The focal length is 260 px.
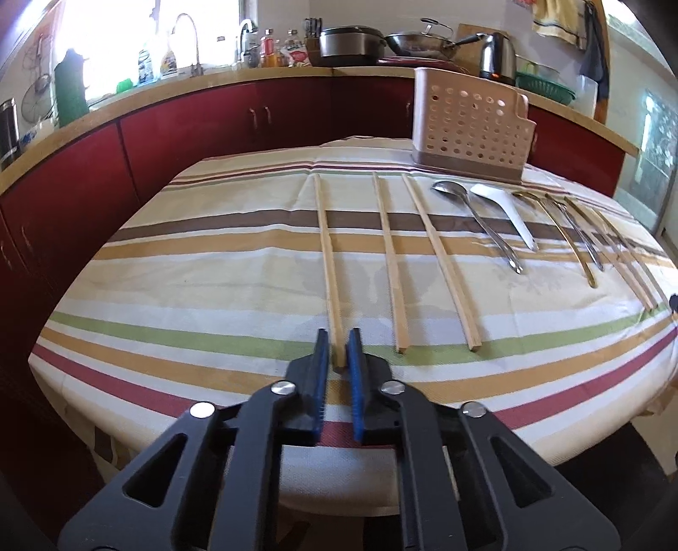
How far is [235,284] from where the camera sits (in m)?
0.166

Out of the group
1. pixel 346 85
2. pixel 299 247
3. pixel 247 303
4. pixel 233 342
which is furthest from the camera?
pixel 346 85

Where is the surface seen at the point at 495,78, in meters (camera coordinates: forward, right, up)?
(0.596, 0.550, 0.686)

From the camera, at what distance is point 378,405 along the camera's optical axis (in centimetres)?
6.8

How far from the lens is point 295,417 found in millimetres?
62

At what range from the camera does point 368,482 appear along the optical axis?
0.079 metres

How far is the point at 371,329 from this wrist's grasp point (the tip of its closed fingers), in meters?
0.020

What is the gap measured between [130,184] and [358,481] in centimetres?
65.2

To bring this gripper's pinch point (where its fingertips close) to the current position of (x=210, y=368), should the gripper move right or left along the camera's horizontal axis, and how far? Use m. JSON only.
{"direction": "left", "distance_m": 0.068}

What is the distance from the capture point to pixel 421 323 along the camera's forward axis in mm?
140

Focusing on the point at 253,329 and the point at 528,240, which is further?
the point at 528,240

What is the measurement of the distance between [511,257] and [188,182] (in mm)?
415

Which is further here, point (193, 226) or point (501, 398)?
point (193, 226)

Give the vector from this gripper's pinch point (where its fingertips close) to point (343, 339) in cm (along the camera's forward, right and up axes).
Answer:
(0.3, 0.2, 0.0)

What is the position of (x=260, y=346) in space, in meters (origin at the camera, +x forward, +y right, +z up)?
(0.131, -0.042, -0.039)

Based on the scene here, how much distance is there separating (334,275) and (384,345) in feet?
0.198

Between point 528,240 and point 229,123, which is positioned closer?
point 528,240

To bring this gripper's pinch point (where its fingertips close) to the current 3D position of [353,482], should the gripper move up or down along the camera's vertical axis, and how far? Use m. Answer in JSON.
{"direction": "down", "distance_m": 0.048}

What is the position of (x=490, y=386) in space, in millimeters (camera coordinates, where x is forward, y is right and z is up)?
(107, 76, -57)

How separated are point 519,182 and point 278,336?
0.407 metres

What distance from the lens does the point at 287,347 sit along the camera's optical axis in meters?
0.130

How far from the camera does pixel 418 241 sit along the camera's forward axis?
19.8 cm

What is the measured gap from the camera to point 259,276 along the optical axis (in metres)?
0.171

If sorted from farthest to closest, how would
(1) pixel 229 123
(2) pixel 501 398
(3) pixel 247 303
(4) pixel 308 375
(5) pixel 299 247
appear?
1. (1) pixel 229 123
2. (5) pixel 299 247
3. (3) pixel 247 303
4. (2) pixel 501 398
5. (4) pixel 308 375

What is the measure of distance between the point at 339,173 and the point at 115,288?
279mm

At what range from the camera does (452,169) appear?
0.326m

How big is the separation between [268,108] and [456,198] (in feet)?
2.199
